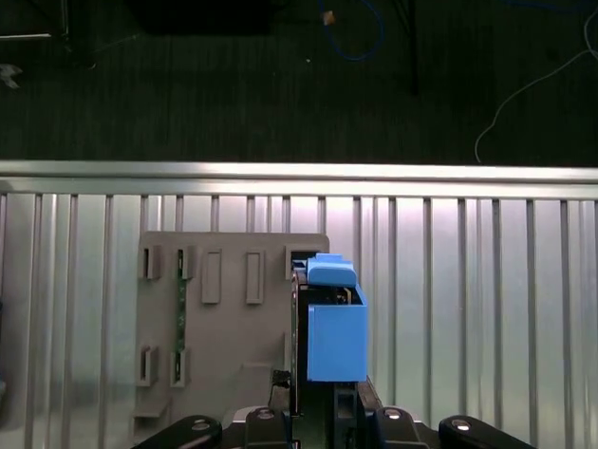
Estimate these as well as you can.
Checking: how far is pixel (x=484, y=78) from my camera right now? Around 49.7 in.
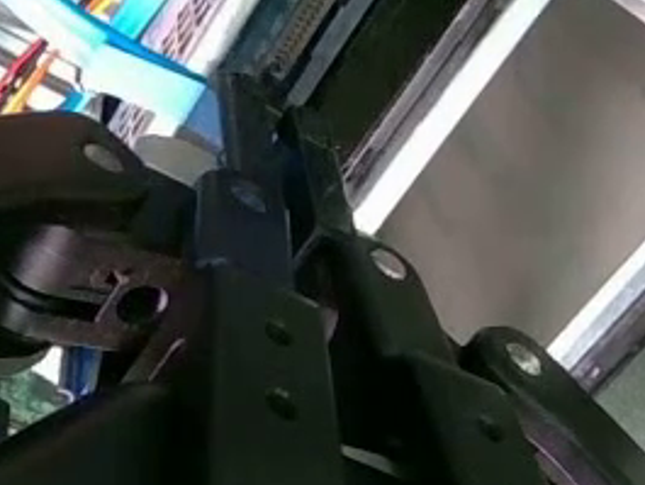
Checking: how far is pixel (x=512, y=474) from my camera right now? Around 3.6 in.
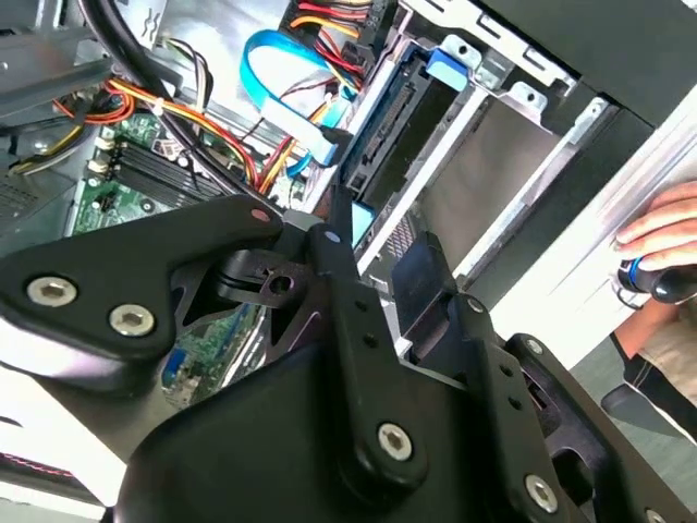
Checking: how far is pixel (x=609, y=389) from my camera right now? Around 69.9 in.
